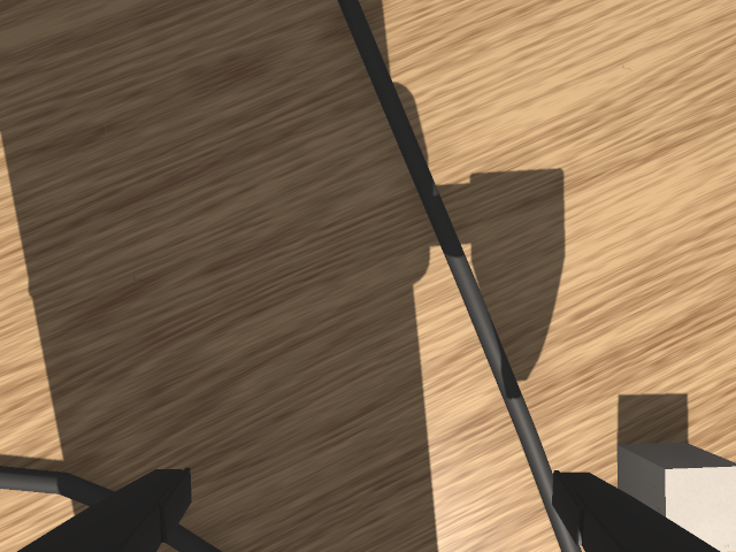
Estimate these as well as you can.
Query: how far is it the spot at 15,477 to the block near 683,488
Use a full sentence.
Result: Measured point to point, the spot at 15,477 and the block near 683,488 are 7.4 inches apart.
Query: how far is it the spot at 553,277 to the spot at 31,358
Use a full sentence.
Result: Measured point to point, the spot at 553,277 and the spot at 31,358 are 6.4 inches apart.
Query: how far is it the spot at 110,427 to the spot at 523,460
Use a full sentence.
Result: Measured point to point, the spot at 110,427 and the spot at 523,460 are 5.0 inches apart.
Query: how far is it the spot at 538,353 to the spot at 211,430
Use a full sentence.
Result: Measured point to point, the spot at 538,353 and the spot at 211,430 are 4.2 inches apart.
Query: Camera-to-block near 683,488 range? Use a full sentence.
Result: From the lens, the block near 683,488 is about 5.9 inches away.
